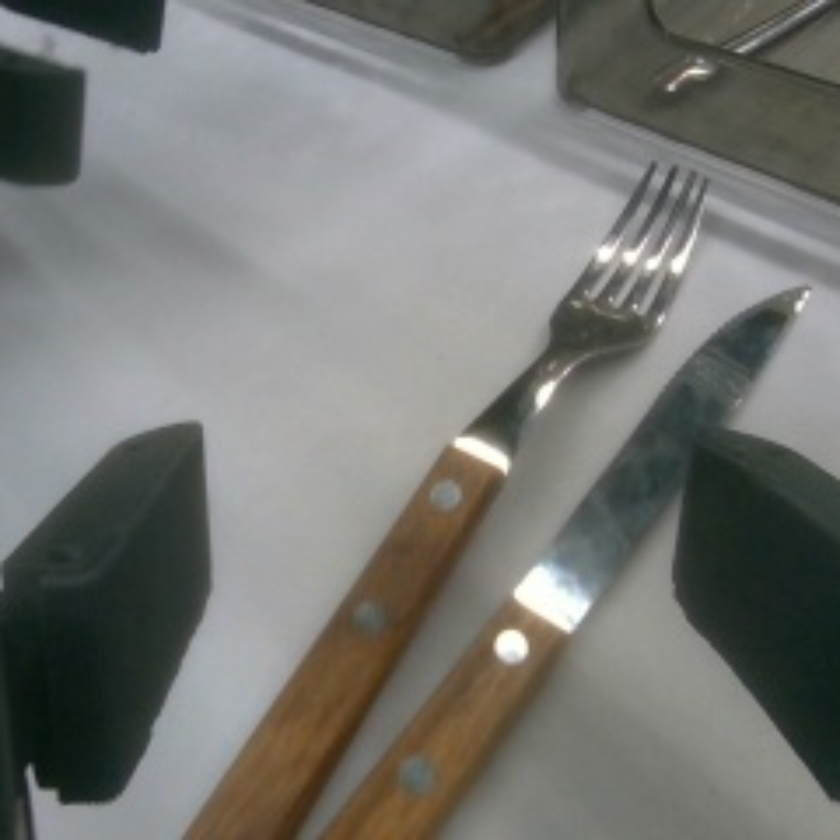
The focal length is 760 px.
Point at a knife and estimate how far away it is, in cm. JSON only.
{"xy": [414, 789], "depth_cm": 12.5}
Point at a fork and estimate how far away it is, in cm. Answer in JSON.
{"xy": [607, 316], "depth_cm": 18.5}
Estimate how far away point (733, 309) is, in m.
0.18
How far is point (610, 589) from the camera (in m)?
0.15
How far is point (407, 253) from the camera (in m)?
0.21
